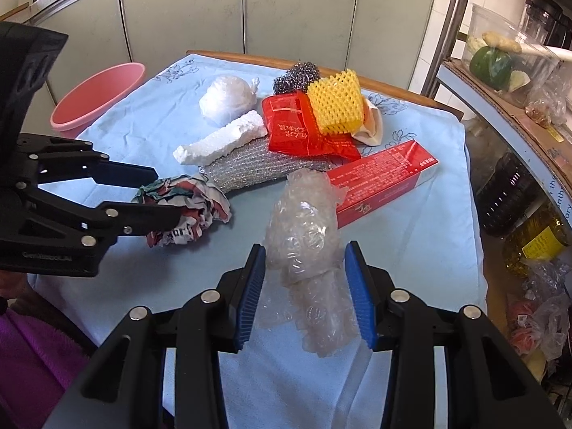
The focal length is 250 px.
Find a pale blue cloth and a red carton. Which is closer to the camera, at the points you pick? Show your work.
Pale blue cloth: at (284, 395), depth ≈ 11.1 cm
Red carton: at (383, 176), depth ≈ 21.3 cm
Compare the depths: 11.1 < 21.3
Answer: pale blue cloth
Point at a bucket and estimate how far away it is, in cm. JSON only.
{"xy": [100, 92], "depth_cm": 39.8}
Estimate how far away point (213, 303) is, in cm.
7.3
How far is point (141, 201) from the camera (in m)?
0.146
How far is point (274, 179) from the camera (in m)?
0.224
